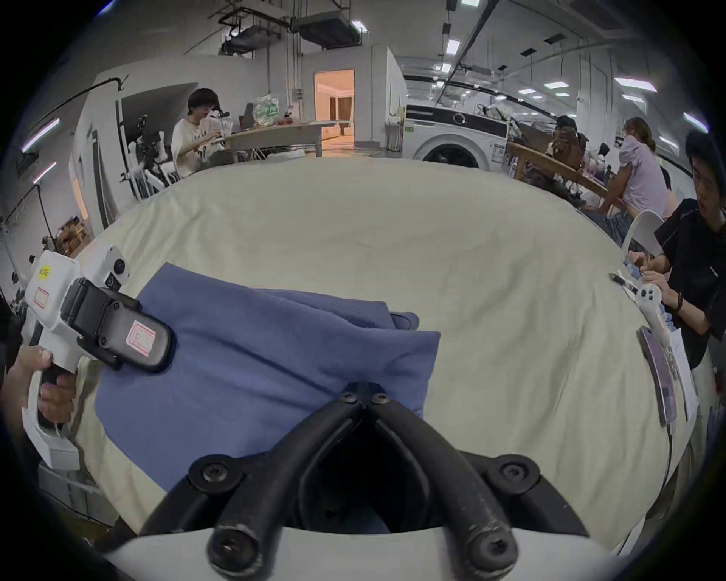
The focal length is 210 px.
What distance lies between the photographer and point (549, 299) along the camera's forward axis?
0.177 m

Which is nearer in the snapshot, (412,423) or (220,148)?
(412,423)

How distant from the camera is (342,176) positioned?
0.486 metres

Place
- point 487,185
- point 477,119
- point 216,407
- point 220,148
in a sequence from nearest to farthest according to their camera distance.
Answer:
point 216,407 → point 487,185 → point 477,119 → point 220,148

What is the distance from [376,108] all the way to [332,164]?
222.90 inches

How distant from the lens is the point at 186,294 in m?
0.110

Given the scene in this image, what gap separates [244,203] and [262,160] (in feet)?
2.507

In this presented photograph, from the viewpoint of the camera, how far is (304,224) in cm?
27.6

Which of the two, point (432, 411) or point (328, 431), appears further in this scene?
point (432, 411)

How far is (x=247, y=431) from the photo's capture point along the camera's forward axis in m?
0.095

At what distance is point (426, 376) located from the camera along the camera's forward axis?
4.50 inches

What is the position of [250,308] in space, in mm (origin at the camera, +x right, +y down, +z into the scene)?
(-64, 10, 112)

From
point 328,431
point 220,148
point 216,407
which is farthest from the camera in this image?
point 220,148

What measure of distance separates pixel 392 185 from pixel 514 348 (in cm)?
39.9

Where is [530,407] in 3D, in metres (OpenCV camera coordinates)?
(0.114, 0.079, 0.103)

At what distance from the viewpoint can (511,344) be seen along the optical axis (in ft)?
0.463

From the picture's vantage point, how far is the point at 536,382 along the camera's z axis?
0.115 meters

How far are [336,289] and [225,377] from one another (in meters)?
0.112

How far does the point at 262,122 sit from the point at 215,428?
1.312 m

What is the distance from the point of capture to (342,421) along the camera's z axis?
0.238 ft

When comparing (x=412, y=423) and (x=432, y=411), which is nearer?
(x=412, y=423)

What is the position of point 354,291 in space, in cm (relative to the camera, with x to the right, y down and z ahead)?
(-0.7, 0.1, 18.3)

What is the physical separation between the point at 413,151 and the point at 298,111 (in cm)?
560.8
